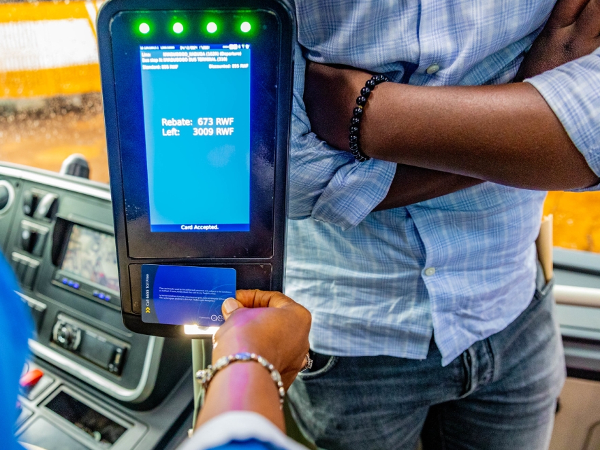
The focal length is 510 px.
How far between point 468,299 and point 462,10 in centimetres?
39

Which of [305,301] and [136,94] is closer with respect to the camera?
[136,94]

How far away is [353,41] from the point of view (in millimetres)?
591

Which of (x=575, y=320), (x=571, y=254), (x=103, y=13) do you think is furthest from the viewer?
(x=571, y=254)

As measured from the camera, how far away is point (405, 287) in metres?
0.75

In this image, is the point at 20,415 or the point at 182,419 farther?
the point at 182,419

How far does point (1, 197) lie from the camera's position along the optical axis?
4.62 feet

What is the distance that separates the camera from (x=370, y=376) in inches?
30.5

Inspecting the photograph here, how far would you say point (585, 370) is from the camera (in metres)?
1.42

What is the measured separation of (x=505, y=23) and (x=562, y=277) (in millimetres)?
1372

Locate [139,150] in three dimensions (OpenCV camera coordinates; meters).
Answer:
(-0.17, -0.08, 0.53)

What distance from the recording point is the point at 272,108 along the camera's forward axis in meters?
0.52

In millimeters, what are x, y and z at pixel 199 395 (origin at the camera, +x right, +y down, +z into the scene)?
(-141, 238, 707)

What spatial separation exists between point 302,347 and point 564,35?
0.46 m

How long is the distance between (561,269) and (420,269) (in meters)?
1.26

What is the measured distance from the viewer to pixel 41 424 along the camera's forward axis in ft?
3.43

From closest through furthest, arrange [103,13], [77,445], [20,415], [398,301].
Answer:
[20,415] → [103,13] → [398,301] → [77,445]

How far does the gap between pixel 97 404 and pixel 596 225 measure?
1.77 meters

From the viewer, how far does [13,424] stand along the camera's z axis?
0.96 ft

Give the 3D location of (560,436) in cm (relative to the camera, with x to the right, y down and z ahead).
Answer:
(75, 61, 150)

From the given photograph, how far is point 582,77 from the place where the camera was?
1.79 feet

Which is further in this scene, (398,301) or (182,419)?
(182,419)

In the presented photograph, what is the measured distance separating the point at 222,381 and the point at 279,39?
33 cm
